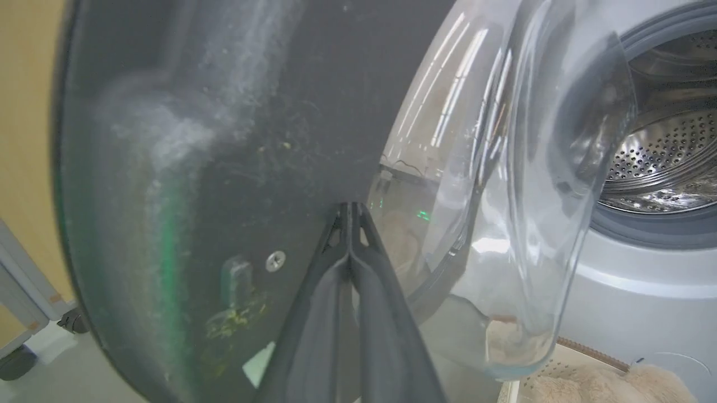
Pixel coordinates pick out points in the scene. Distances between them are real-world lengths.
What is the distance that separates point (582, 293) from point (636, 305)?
0.265 ft

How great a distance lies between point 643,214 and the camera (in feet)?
1.353

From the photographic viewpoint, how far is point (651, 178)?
395mm

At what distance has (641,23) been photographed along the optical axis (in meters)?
0.311

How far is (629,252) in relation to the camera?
16.85 inches

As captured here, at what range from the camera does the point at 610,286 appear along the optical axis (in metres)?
0.449

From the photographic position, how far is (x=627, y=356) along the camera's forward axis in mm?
489

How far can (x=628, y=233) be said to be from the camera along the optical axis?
42.2 cm

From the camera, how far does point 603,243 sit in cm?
44.2

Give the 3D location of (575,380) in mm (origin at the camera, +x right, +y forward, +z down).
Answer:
(356, 420, 301)

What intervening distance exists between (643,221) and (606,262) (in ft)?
0.287

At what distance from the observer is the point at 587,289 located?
18.54 inches

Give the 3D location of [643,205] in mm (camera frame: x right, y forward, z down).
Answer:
(458, 411, 16)

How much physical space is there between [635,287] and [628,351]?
157mm

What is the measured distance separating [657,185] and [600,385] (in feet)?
1.040

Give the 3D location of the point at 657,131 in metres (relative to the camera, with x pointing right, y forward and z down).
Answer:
(0.435, 0.368, -0.091)
